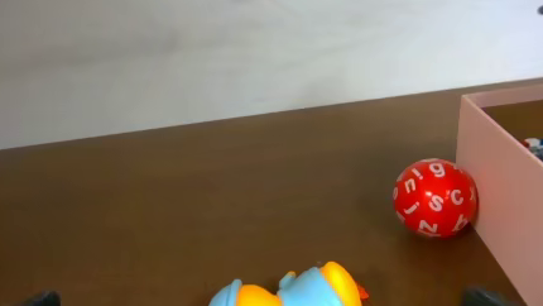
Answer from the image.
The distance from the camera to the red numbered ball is 31.8 centimeters.
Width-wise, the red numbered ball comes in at 6.2 centimeters.
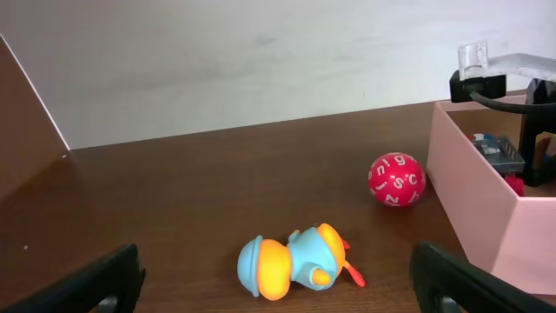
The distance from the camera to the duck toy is 24.9 centimeters.
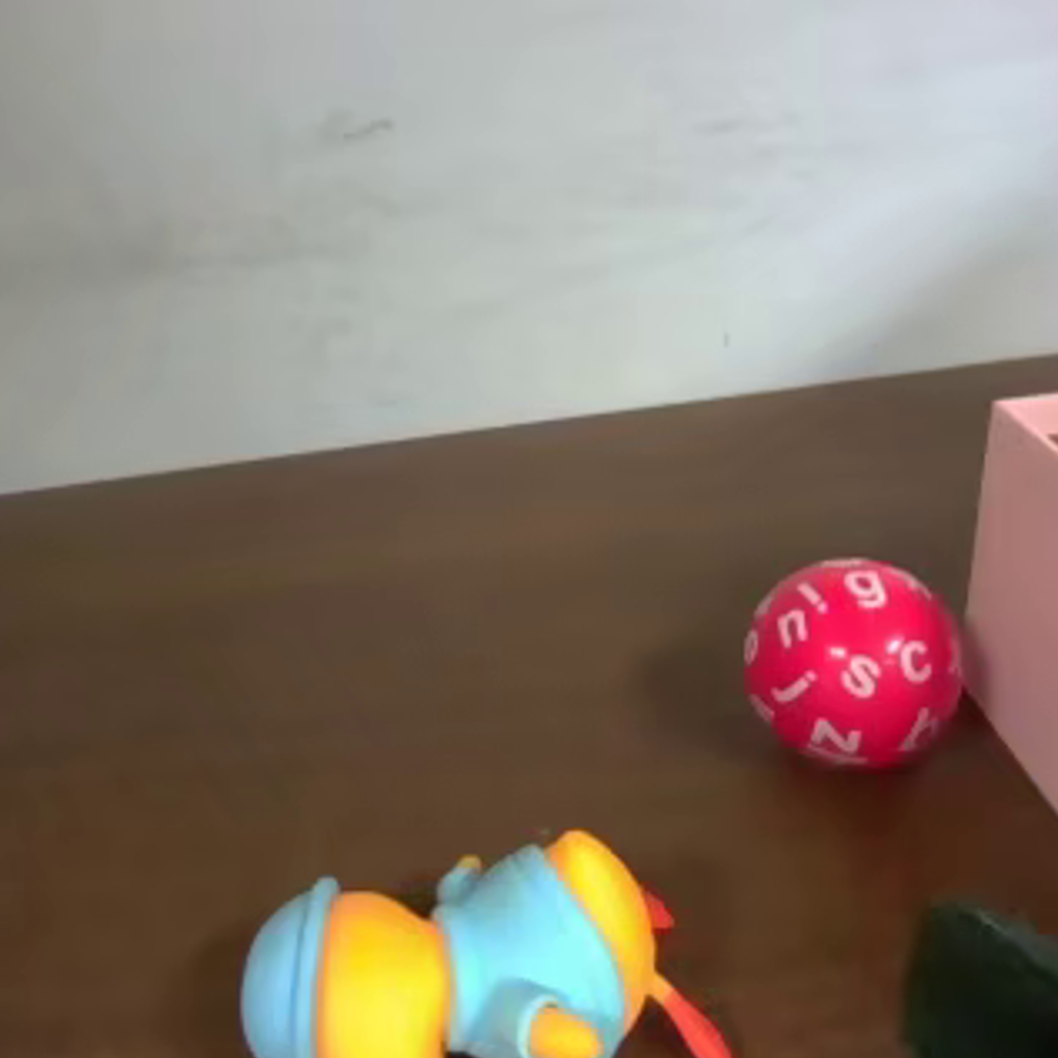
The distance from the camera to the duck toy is 24.9 centimeters.
